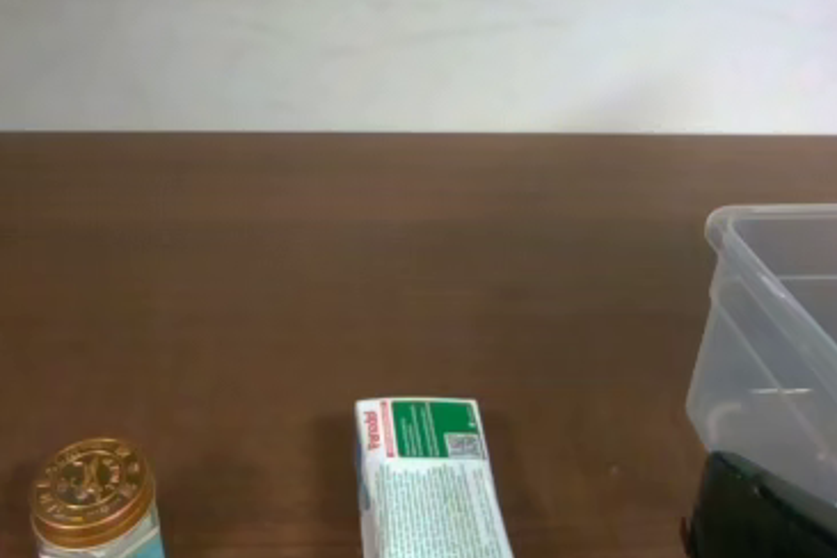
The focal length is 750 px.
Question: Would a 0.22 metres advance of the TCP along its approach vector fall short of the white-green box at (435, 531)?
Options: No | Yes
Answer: No

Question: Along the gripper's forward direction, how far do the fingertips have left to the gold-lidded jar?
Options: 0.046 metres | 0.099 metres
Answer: 0.099 metres

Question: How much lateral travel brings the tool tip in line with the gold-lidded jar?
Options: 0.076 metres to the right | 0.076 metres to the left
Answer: 0.076 metres to the left

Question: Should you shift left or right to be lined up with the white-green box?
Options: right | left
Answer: right

